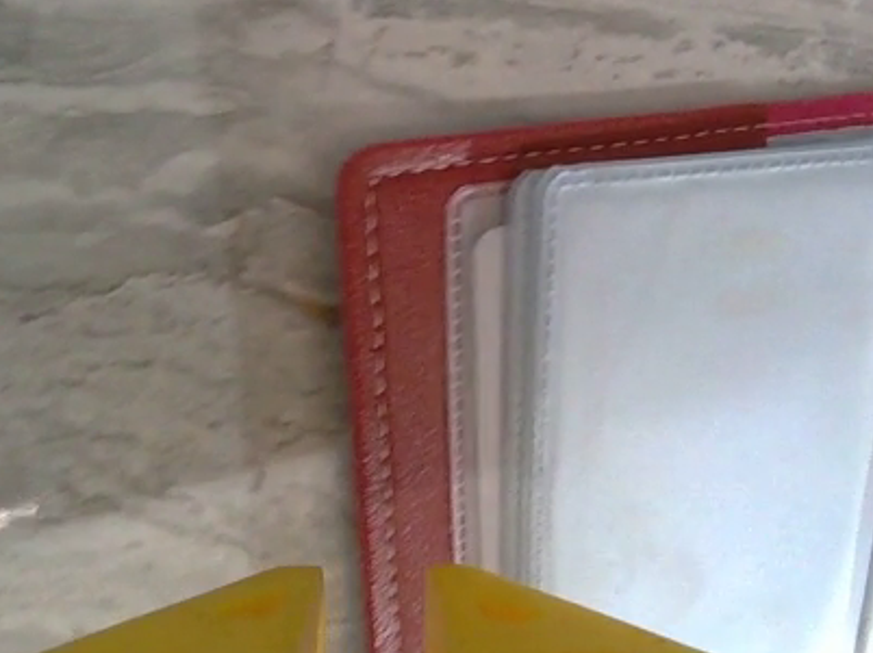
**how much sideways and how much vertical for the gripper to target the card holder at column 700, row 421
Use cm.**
4.3 cm right and 0.8 cm up should do it.

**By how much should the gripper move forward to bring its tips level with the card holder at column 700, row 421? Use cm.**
Roughly 2.6 cm.

